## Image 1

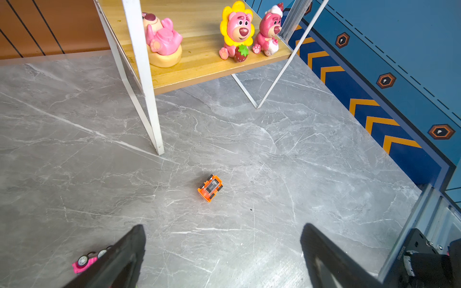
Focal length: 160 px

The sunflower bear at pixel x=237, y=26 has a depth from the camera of 22.0 cm.
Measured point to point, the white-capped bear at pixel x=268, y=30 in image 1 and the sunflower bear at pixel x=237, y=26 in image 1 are 6.4 cm apart.
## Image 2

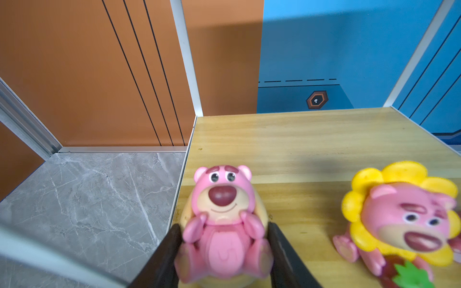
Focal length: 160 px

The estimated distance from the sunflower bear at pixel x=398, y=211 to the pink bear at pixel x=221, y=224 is 9.2 cm.
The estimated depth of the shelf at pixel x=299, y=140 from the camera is 19.9 cm.
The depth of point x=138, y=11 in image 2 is 28.4 cm.
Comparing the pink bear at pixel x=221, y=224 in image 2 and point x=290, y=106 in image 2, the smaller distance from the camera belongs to the pink bear at pixel x=221, y=224 in image 2.
